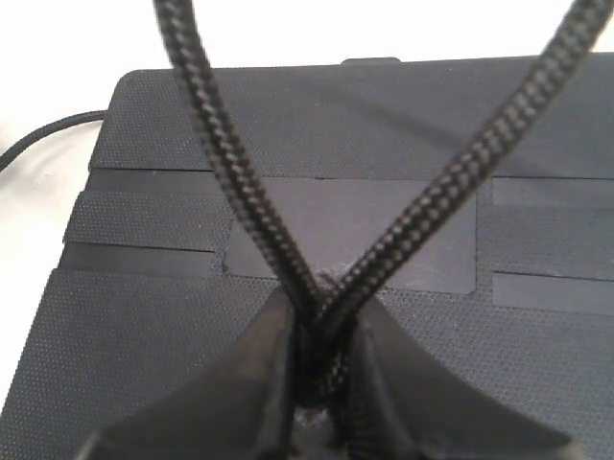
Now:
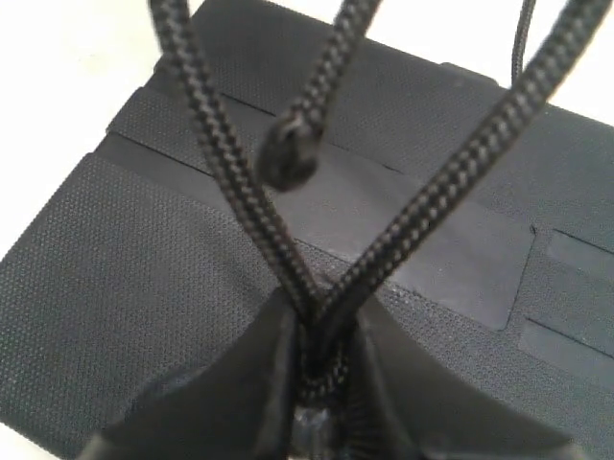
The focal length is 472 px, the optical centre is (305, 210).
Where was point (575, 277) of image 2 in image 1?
[527, 215]
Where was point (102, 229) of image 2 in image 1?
[84, 334]
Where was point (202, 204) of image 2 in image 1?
[164, 277]
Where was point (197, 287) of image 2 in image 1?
[181, 356]
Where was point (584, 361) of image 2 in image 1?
[562, 293]
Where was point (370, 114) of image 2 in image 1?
[290, 135]
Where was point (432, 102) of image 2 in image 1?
[342, 101]
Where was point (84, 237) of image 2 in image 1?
[71, 346]
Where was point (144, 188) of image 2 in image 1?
[109, 282]
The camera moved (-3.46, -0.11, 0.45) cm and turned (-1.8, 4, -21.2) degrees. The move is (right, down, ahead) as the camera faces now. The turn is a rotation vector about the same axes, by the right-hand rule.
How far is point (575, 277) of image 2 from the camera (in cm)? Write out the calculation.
In image 1: (527, 215)
Lens distortion: small
With the camera's turn undone = (527, 215) rotated by (1.8, -4, 21.2) degrees = (475, 272)
Parallax in x = 475 - 575 = -100 px
Pixels from centre = 475 - 305 = 170 px
Depth = (focal length · move right - pixels from centre · move ahead) / parallax = (472 · (-3.46) - 170 · 0.45) / (-100) = (-1633.12 - 76.5) / (-100) = -1709.62 / (-100) = 17.1 cm
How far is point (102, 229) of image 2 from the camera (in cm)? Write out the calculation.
In image 1: (84, 334)
Lens distortion: small
With the camera's turn undone = (84, 334) rotated by (1.8, -4, 21.2) degrees = (16, 226)
Parallax in x = 16 - 102 = -86 px
Pixels from centre = 16 - 305 = -289 px
Depth = (focal length · move right - pixels from centre · move ahead) / parallax = (472 · (-3.46) - (-289) · 0.45) / (-86) = (-1633.12 - (-130.05)) / (-86) = -1503.07 / (-86) = 17.5 cm
